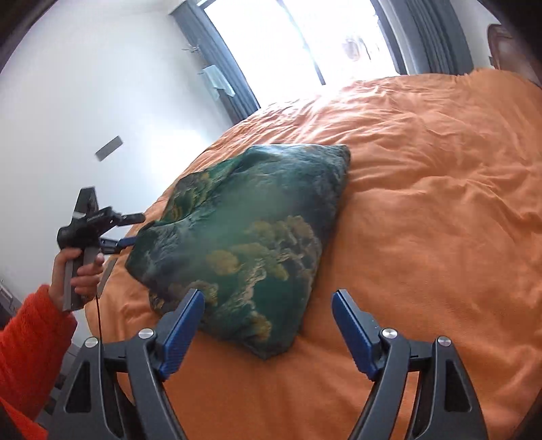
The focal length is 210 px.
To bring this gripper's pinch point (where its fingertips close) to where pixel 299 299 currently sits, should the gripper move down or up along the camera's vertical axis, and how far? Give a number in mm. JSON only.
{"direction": "down", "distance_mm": 34}

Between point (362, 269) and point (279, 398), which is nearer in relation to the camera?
point (279, 398)

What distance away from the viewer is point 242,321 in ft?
0.649

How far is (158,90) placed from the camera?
1.572 metres

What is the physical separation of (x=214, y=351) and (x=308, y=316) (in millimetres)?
132

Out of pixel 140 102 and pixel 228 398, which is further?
pixel 140 102

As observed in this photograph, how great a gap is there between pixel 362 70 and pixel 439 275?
106.65 inches

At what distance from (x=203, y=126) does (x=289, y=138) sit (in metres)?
1.983

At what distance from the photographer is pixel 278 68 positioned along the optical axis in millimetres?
2000

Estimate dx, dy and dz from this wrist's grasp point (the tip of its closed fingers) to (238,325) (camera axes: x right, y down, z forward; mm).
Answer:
(-29, 57, 69)

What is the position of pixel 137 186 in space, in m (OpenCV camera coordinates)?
(-1.149, -0.434, 1.572)

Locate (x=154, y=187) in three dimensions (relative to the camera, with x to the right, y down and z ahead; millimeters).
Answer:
(-1048, -448, 1717)

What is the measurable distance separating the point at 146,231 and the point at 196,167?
0.722m

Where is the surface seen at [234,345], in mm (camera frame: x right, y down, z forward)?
(-40, 139, 234)

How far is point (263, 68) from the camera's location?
6.721 feet

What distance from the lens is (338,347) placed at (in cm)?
17.7

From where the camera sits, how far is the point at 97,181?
4.072 ft

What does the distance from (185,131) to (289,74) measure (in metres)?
1.481

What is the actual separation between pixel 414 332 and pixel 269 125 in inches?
37.10

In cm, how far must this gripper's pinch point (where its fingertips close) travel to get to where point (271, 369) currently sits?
13.0

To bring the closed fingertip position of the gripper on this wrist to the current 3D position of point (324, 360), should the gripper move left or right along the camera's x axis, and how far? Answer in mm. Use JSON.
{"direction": "right", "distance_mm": 57}

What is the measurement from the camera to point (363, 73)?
1715 millimetres

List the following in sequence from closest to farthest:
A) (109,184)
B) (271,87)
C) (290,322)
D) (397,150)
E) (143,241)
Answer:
1. (290,322)
2. (143,241)
3. (397,150)
4. (109,184)
5. (271,87)

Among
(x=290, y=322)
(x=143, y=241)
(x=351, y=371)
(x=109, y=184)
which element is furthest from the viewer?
(x=109, y=184)

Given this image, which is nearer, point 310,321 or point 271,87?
point 310,321

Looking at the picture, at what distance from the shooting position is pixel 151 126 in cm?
160.5

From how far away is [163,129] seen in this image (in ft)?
5.659
